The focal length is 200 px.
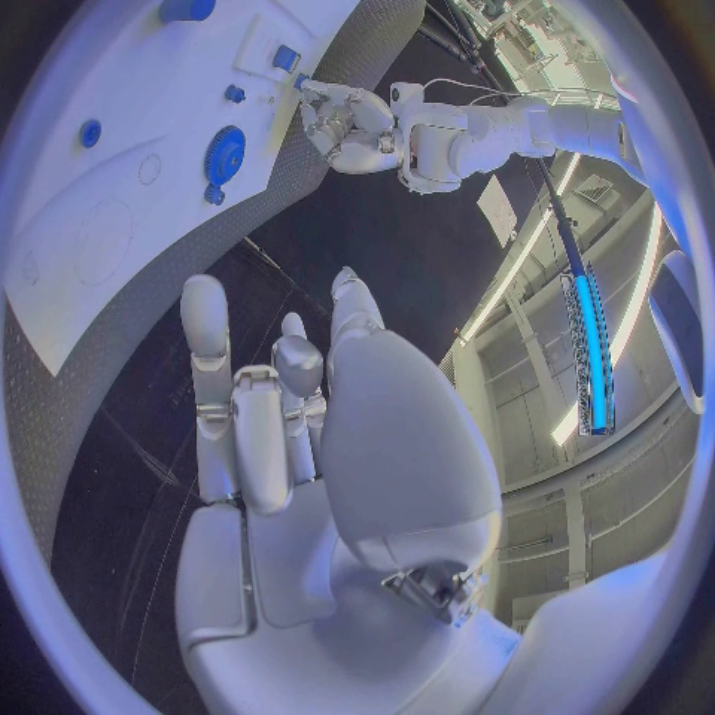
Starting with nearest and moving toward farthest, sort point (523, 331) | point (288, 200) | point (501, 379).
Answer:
point (288, 200), point (523, 331), point (501, 379)

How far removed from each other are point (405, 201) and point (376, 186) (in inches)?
6.67

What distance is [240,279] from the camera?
77.3 centimetres

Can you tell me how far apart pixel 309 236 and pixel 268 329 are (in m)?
0.431

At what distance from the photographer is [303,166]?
0.417m

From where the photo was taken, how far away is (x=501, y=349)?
2.662 meters

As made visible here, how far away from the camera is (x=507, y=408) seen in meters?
2.395

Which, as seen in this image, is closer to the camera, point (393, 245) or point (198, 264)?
point (198, 264)

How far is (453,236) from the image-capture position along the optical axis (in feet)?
3.235

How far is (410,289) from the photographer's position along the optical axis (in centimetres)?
108.8

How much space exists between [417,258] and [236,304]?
93.2 centimetres

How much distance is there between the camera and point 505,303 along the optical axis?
2.515 metres

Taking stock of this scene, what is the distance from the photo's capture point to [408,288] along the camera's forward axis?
1.085 m

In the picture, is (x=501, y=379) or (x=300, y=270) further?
(x=501, y=379)

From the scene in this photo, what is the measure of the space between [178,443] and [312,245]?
0.911 meters

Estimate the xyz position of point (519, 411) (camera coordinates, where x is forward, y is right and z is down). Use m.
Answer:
(2.215, 2.384, 0.621)

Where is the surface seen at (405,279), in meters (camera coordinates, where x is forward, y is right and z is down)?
(1.064, 0.307, -0.349)

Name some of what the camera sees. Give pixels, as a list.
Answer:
- long strip lamp (633, 309)
